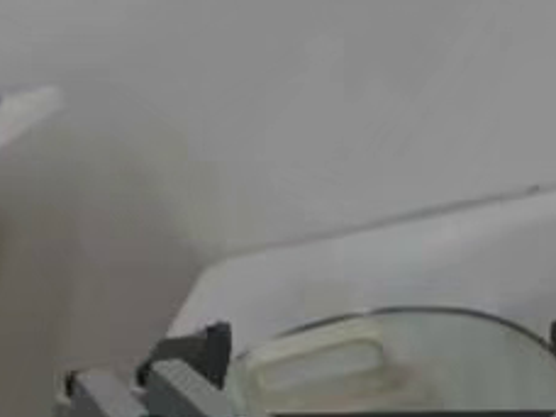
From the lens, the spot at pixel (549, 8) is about 26.5 inches away.
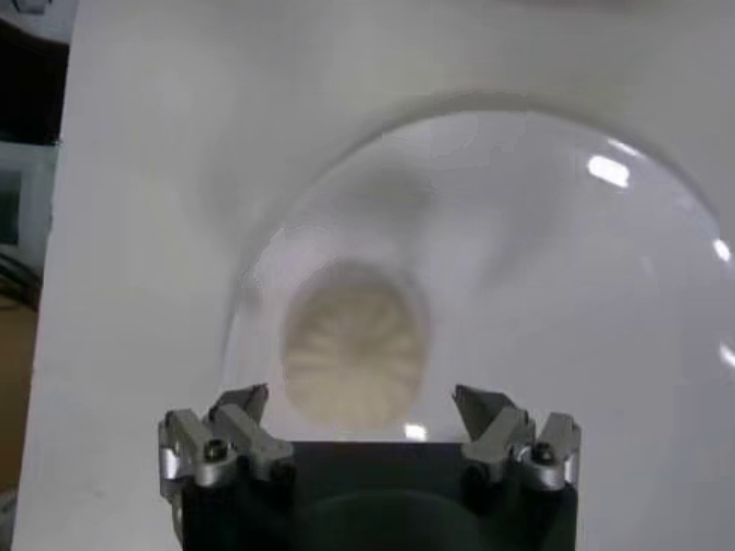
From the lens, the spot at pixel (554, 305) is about 12.1 inches away.
